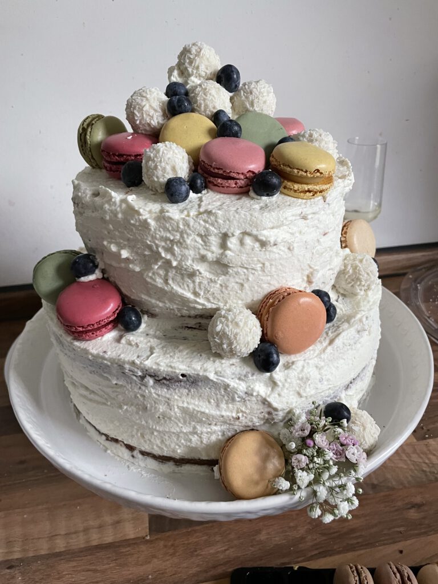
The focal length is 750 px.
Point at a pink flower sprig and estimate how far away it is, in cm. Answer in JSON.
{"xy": [323, 464], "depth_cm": 48.2}
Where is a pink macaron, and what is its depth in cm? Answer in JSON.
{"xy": [89, 308], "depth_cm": 50.9}
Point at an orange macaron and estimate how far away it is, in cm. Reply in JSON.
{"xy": [292, 319], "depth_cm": 48.8}
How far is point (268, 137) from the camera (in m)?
0.52
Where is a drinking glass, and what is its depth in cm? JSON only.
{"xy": [365, 177], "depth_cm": 72.5}
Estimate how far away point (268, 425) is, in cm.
51.4
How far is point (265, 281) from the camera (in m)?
0.50
